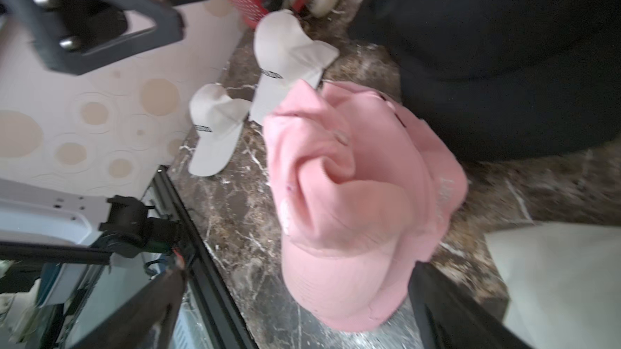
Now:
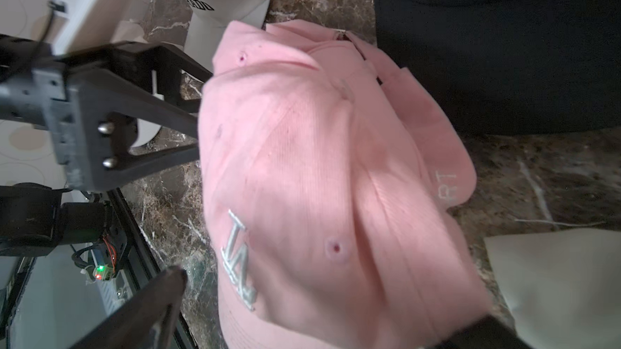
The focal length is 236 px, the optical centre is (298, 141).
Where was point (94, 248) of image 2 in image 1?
[160, 262]
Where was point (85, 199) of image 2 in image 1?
[160, 216]
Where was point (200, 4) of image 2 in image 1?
[274, 74]
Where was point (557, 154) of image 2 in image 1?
[531, 175]
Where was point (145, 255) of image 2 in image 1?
[209, 265]
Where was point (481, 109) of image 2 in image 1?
[474, 144]
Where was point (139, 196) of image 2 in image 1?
[205, 217]
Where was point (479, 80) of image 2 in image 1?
[472, 126]
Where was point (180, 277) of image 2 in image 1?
on the gripper
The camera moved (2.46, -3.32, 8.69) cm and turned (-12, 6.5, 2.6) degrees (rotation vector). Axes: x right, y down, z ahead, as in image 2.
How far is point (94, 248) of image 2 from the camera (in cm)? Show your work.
Same point in image 1: (160, 262)
Lens distortion: small, but non-square pixels can throw off triangulation
Depth ≈ 40.3 cm
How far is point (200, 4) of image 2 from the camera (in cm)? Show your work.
Same point in image 1: (274, 74)
Lens distortion: small, but non-square pixels can throw off triangulation
Depth ≈ 29.3 cm
